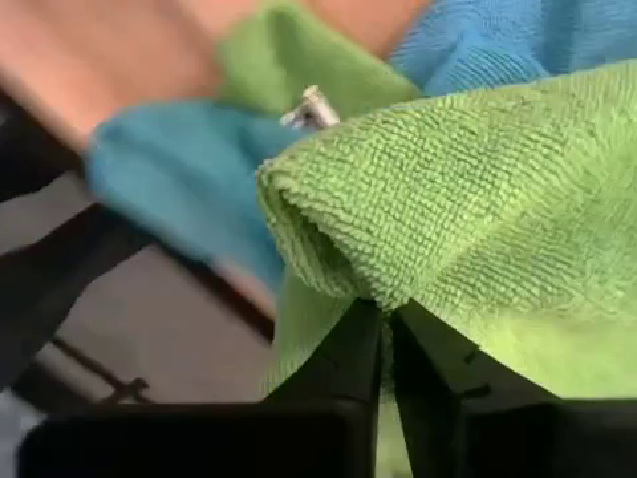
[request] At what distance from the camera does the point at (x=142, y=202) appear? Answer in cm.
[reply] It's 20.4 cm away.
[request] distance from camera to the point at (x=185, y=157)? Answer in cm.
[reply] Around 18.6 cm.
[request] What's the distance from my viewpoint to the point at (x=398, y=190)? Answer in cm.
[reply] Estimated at 9.5 cm.
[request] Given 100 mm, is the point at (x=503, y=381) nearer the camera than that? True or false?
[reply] True.
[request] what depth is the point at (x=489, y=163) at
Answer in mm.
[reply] The depth is 99 mm.
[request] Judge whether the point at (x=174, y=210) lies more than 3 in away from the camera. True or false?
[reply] True.
